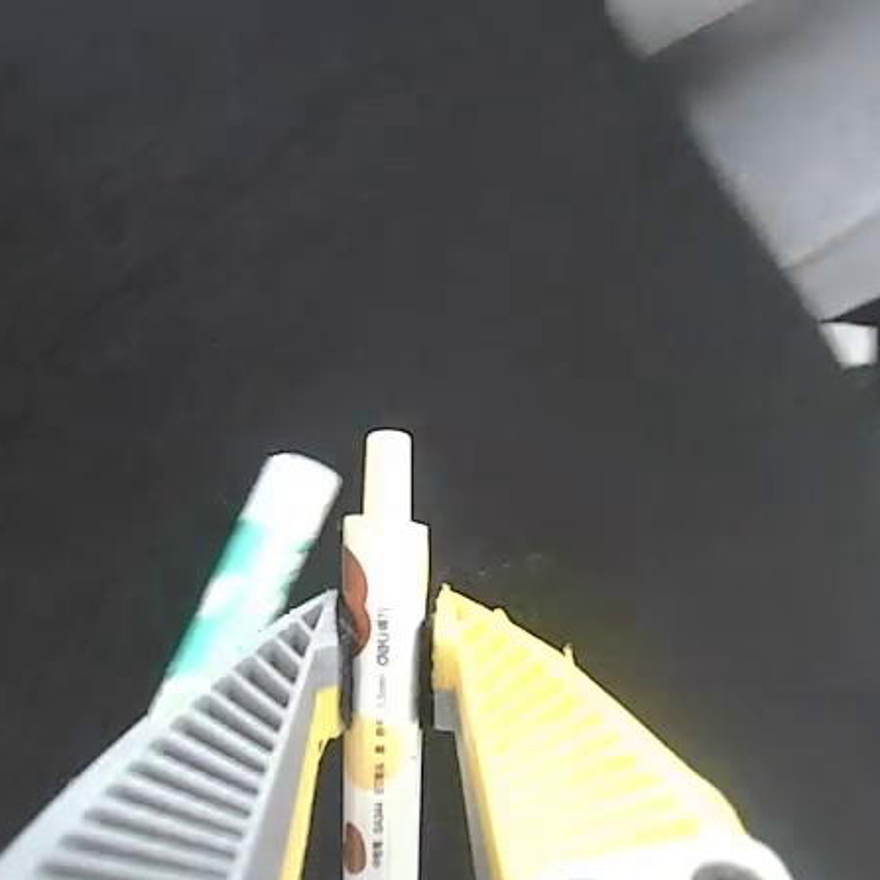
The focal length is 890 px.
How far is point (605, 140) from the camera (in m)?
0.353
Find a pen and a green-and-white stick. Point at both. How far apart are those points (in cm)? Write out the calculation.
Pen: pixel (386, 589), depth: about 13.3 cm
Green-and-white stick: pixel (252, 562), depth: about 25.9 cm
Gap in the image plane: about 5.0 cm
Depth gap = 25.9 - 13.3 = 12.6 cm
Total distance = sqrt(gap in the image plane^2 + depth gap^2) = sqrt(5.0^2 + 12.6^2) = 13.6 cm
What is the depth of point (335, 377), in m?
0.287
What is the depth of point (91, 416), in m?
0.250
